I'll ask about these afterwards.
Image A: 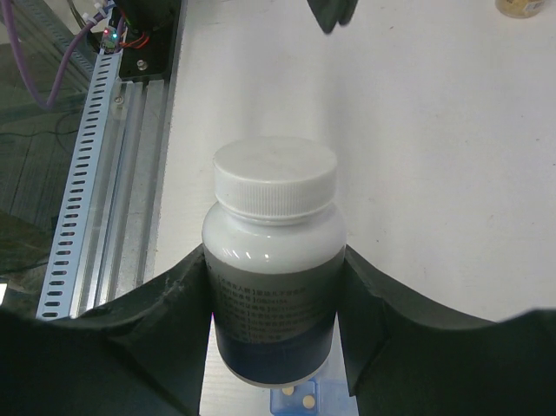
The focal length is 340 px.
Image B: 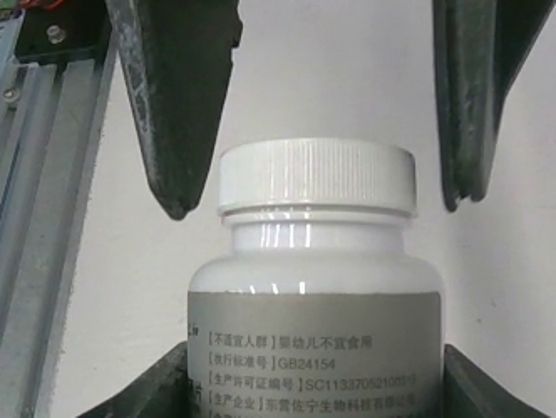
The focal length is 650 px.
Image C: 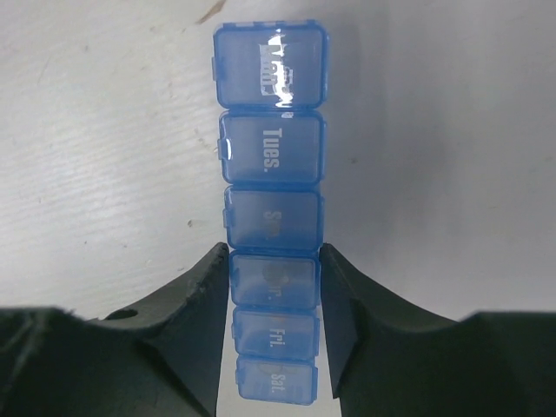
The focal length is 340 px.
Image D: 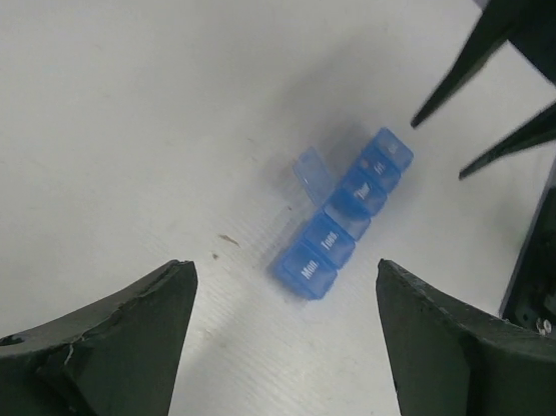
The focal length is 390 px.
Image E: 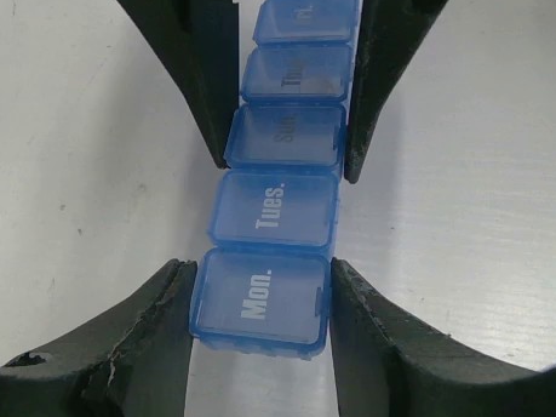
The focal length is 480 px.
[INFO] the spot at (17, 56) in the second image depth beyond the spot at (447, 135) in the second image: 39.2 centimetres
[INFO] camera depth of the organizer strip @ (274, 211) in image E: 14.7 centimetres
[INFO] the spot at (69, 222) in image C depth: 18.7 centimetres
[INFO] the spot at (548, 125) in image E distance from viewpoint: 22.1 centimetres
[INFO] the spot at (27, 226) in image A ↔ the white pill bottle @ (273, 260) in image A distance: 81.8 centimetres
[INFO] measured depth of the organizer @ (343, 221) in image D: 30.2 centimetres
